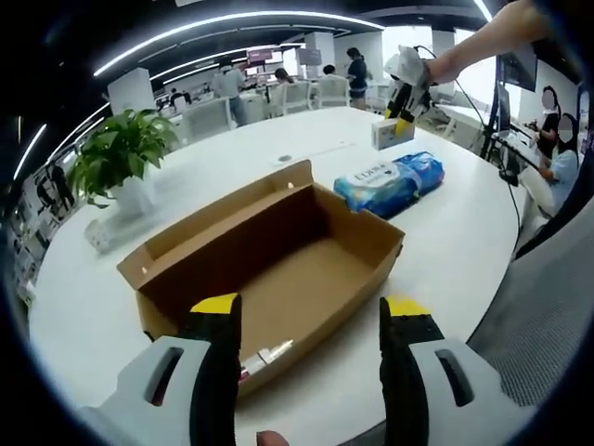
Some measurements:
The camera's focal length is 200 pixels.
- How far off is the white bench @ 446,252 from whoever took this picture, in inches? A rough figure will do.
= 11
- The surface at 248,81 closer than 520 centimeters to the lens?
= yes
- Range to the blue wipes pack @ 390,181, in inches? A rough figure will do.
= 13
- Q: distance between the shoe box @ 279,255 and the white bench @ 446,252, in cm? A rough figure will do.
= 28
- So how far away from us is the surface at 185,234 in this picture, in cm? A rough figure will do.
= 32
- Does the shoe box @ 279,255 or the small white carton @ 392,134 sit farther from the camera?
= small white carton
